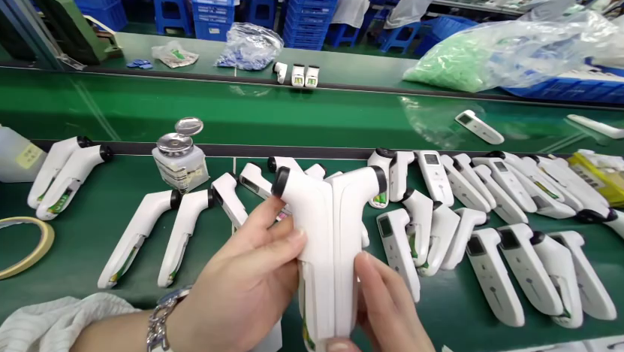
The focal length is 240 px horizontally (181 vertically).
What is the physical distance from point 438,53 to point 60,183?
105.9cm

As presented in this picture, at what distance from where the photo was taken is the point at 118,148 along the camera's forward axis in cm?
34.5

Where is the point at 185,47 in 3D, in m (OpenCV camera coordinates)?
(-0.407, -0.557, 0.646)

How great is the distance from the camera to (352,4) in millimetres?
2235

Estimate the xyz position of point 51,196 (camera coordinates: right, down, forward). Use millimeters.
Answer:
(-334, 38, 253)

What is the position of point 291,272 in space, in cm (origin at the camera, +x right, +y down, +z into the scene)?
(-1.6, 8.9, 17.8)

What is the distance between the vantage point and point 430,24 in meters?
3.37

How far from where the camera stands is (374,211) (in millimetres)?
420

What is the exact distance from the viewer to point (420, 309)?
0.35 meters

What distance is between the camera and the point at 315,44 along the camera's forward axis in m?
2.41

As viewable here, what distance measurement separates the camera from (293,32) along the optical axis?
7.064 ft

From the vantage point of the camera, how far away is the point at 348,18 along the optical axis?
7.725 ft

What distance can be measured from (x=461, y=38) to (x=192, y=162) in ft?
3.19

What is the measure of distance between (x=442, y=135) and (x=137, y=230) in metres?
1.12

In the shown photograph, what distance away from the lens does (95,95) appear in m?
0.59
